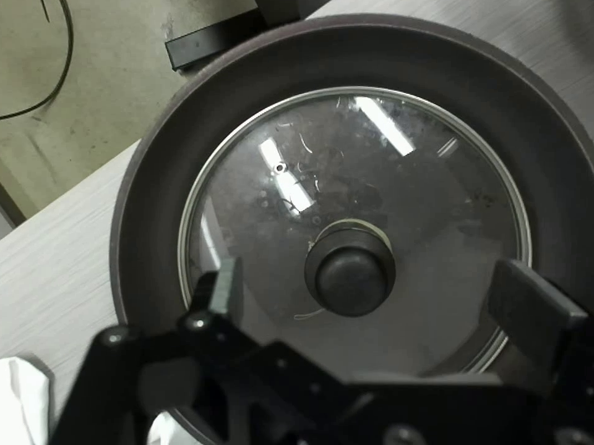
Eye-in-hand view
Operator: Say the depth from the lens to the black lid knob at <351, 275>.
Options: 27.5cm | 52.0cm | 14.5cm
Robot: 27.5cm
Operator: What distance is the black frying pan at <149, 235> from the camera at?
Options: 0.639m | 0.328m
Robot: 0.328m
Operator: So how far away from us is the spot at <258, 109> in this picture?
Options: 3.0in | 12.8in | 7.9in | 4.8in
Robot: 12.8in
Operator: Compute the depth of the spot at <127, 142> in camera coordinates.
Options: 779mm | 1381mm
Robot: 1381mm
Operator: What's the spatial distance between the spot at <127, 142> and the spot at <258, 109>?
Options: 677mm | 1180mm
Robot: 1180mm
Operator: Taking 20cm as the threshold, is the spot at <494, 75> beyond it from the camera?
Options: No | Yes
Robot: Yes
